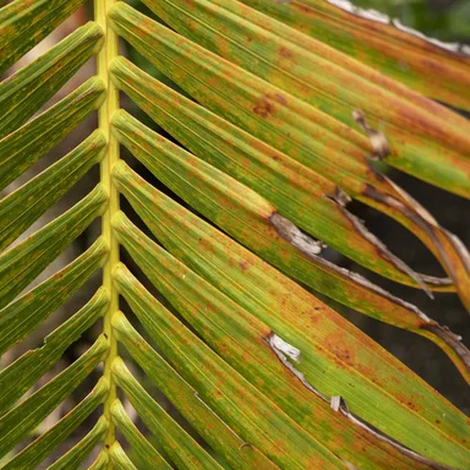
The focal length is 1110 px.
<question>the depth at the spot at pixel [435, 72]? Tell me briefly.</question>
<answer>Approximately 30.0 inches.</answer>
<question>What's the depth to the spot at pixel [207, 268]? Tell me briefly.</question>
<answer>It's roughly 34.8 inches from the lens.</answer>
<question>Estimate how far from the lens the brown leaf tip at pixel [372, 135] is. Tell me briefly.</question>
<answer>I'd estimate 30.4 inches.</answer>
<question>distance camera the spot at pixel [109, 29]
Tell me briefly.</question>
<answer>36.8 inches.</answer>
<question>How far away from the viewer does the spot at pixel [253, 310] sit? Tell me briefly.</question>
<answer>34.0 inches, roughly.</answer>
